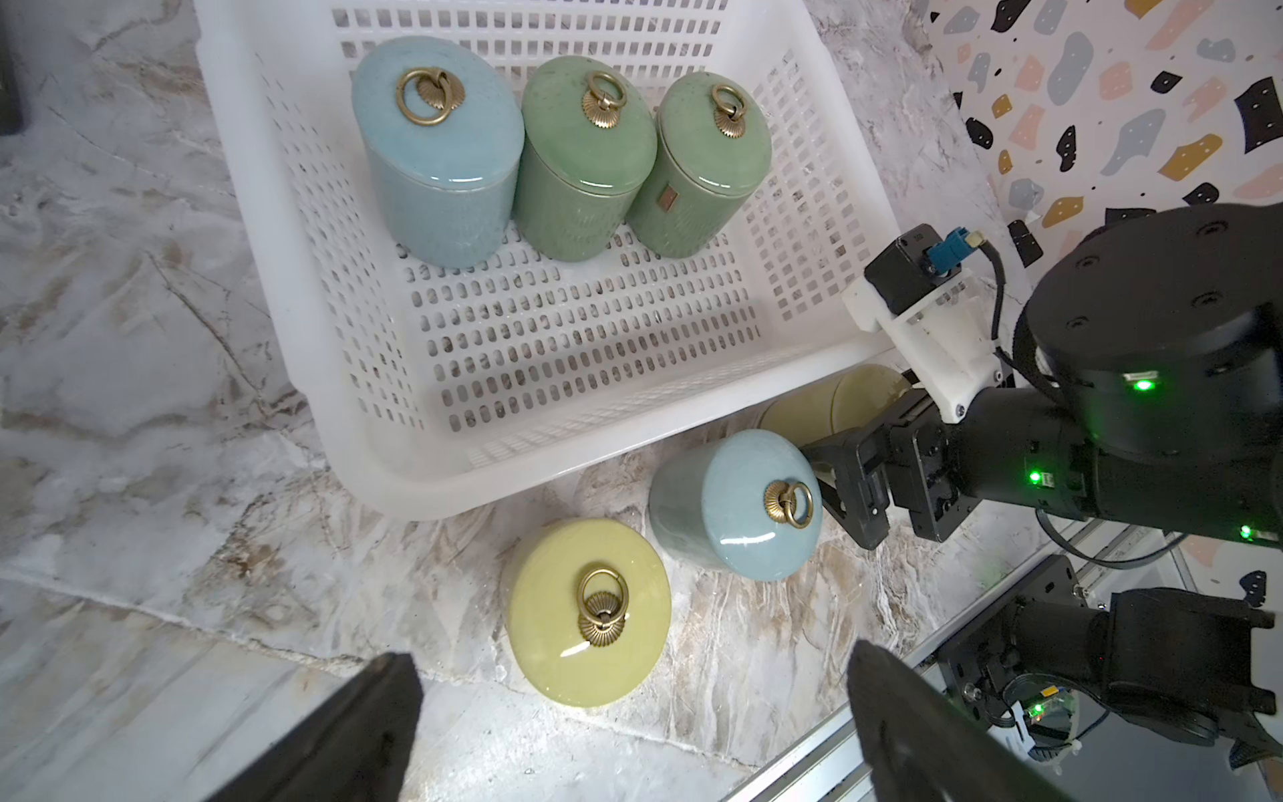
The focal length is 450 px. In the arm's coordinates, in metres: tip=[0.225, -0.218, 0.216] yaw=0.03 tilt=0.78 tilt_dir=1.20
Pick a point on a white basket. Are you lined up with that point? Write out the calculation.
White basket: pixel (478, 379)
Going straight down, the gripper lands at: (543, 599)
Gap right in the picture ~ -0.033 m
Gap up in the picture ~ 0.116 m
Picture right, in the arm's axes = (cos(yaw), sin(yaw)) = (cos(0.03), sin(0.03)) = (1.000, 0.030)
Picture up, in the arm's axes = (-sin(yaw), cos(yaw)) = (-0.030, 1.000)
Move = gap right * picture right + gap up * picture up = -0.033 * (1.000, 0.030) + 0.116 * (-0.030, 1.000) = (-0.036, 0.115) m
New position = tip + move = (0.225, -0.218) + (-0.036, 0.115) = (0.189, -0.103) m
Length of the move = sqrt((-0.036)**2 + 0.115**2) = 0.121 m
Lined up (within 0.02 m)? 0.121 >= 0.02, so no
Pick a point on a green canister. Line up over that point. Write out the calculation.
Green canister: pixel (715, 138)
Going straight down, the gripper lands at: (543, 599)
Gap right in the picture ~ 0.090 m
Gap up in the picture ~ 0.241 m
Picture right, in the arm's axes = (cos(yaw), sin(yaw)) = (cos(0.03), sin(0.03)) = (1.000, 0.030)
Picture up, in the arm's axes = (-sin(yaw), cos(yaw)) = (-0.030, 1.000)
Move = gap right * picture right + gap up * picture up = 0.090 * (1.000, 0.030) + 0.241 * (-0.030, 1.000) = (0.083, 0.244) m
New position = tip + move = (0.225, -0.218) + (0.083, 0.244) = (0.308, 0.026) m
Length of the move = sqrt(0.083**2 + 0.244**2) = 0.258 m
Lined up before moving (within 0.02 m)? 0.258 >= 0.02, so no
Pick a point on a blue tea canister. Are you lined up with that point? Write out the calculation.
Blue tea canister: pixel (438, 115)
Going straight down, the gripper lands at: (543, 599)
Gap right in the picture ~ -0.060 m
Gap up in the picture ~ 0.203 m
Picture right, in the arm's axes = (cos(yaw), sin(yaw)) = (cos(0.03), sin(0.03)) = (1.000, 0.030)
Picture up, in the arm's axes = (-sin(yaw), cos(yaw)) = (-0.030, 1.000)
Move = gap right * picture right + gap up * picture up = -0.060 * (1.000, 0.030) + 0.203 * (-0.030, 1.000) = (-0.066, 0.201) m
New position = tip + move = (0.225, -0.218) + (-0.066, 0.201) = (0.159, -0.017) m
Length of the move = sqrt((-0.066)**2 + 0.201**2) = 0.212 m
Lined up (within 0.02 m)? 0.212 >= 0.02, so no
